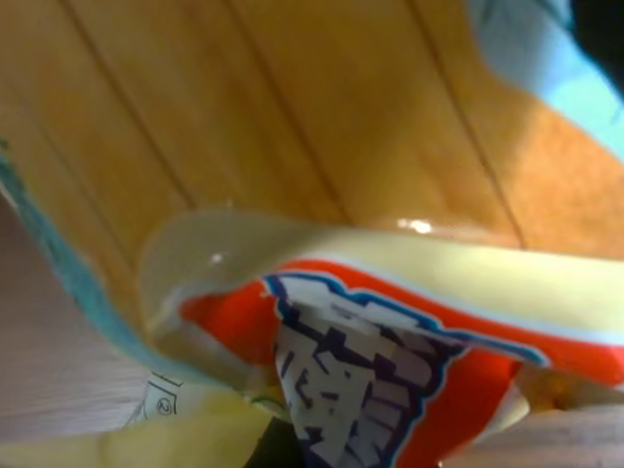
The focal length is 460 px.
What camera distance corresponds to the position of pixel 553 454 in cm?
13.0

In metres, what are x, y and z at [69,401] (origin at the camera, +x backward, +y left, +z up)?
(-0.175, 0.090, -0.062)

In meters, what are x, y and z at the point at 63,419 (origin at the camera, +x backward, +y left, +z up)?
(-0.178, 0.094, -0.071)

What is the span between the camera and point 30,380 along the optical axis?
0.177 m

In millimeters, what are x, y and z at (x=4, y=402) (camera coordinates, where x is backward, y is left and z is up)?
(-184, 119, -66)

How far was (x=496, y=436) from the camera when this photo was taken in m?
0.133

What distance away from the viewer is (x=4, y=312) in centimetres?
17.1

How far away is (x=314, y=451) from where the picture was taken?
0.062 metres

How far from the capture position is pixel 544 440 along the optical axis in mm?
130

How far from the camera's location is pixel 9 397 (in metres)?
0.183

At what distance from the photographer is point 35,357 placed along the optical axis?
0.174 m

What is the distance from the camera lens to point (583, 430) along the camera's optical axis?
0.126 m
